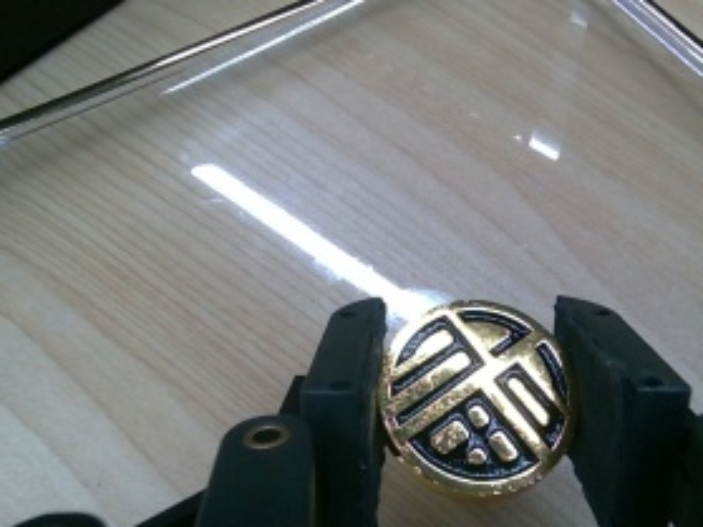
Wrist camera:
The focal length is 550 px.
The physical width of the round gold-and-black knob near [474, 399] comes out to 27 mm.
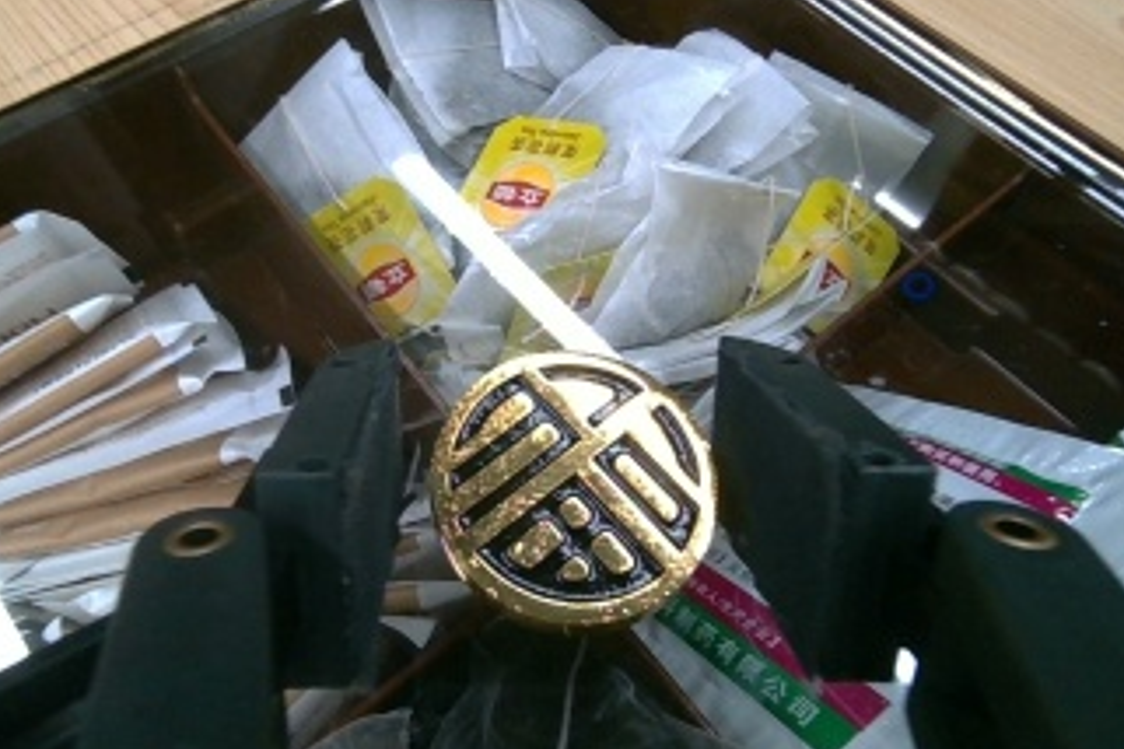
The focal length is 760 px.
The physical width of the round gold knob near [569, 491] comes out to 29 mm.
